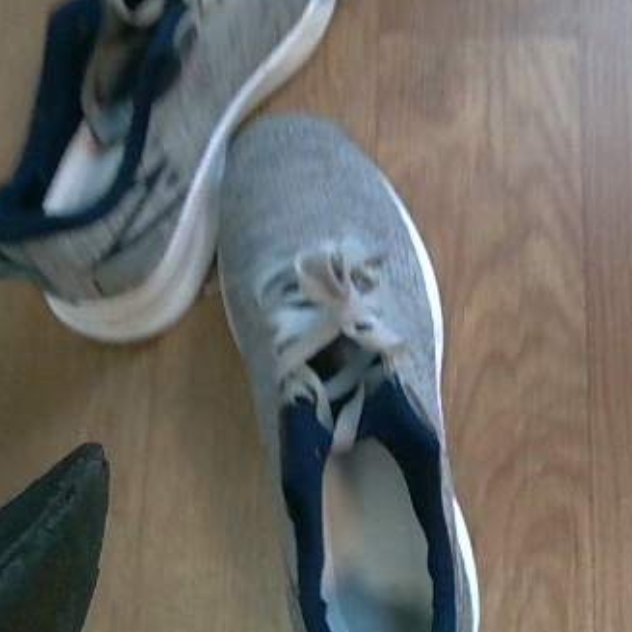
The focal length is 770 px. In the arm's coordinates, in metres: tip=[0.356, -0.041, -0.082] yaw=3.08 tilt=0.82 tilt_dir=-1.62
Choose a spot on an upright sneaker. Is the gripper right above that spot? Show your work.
Upright sneaker: pixel (345, 407)
Going straight down, the gripper lands at: (388, 509)
Offset right in the picture ≈ -0.016 m
Offset up in the picture ≈ 0.034 m
Picture right, in the arm's axes = (cos(yaw), sin(yaw)) = (cos(3.08), sin(3.08)) = (-0.998, 0.062)
Picture up, in the arm's axes = (-sin(yaw), cos(yaw)) = (-0.062, -0.998)
Move = offset right × picture right + offset up × picture up = -0.016 × (-0.998, 0.062) + 0.034 × (-0.062, -0.998) = (0.014, -0.035) m
New position = tip + move = (0.356, -0.041) + (0.014, -0.035) = (0.370, -0.076) m
Length of the move = √(0.014² + (-0.035)²) = 0.038 m
Lined up (within 0.02 m)? 0.038 ≥ 0.02, so no
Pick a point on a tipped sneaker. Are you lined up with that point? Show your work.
Tipped sneaker: pixel (182, 99)
Going straight down, the gripper lands at: (388, 509)
Offset right in the picture ≈ -0.093 m
Offset up in the picture ≈ 0.175 m
Picture right, in the arm's axes = (cos(yaw), sin(yaw)) = (cos(3.08), sin(3.08)) = (-0.998, 0.062)
Picture up, in the arm's axes = (-sin(yaw), cos(yaw)) = (-0.062, -0.998)
Move = offset right × picture right + offset up × picture up = -0.093 × (-0.998, 0.062) + 0.175 × (-0.062, -0.998) = (0.082, -0.180) m
New position = tip + move = (0.356, -0.041) + (0.082, -0.180) = (0.438, -0.221) m
Length of the move = √(0.082² + (-0.180)²) = 0.198 m
Lined up (within 0.02 m)? 0.198 ≥ 0.02, so no
